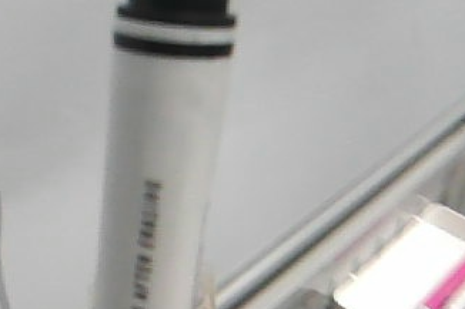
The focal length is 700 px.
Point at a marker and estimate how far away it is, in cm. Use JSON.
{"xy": [176, 24], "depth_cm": 7.7}
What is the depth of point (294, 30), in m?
0.34
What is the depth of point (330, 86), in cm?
39.8
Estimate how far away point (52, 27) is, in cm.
22.9
